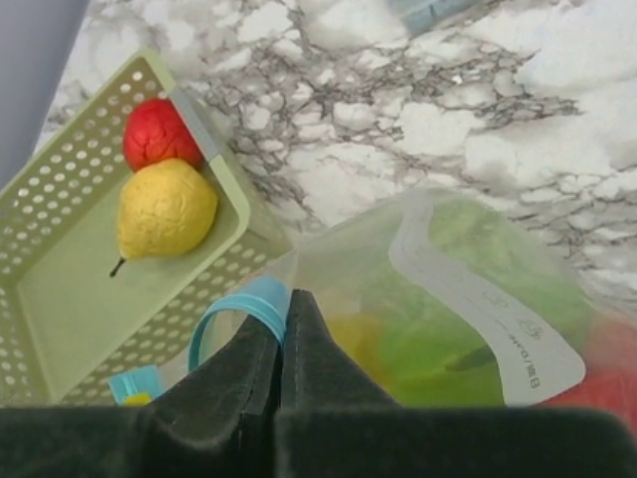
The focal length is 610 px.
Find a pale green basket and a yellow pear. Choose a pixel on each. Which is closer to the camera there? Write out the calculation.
Pale green basket: pixel (23, 278), depth ≈ 60.2 cm
Yellow pear: pixel (167, 204), depth ≈ 45.4 cm
Depths: 45.4 < 60.2
Closer: yellow pear
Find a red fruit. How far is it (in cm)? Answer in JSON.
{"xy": [158, 138], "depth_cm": 48.7}
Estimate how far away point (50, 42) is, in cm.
72.5
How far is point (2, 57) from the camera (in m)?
0.678
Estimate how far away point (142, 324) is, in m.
0.407
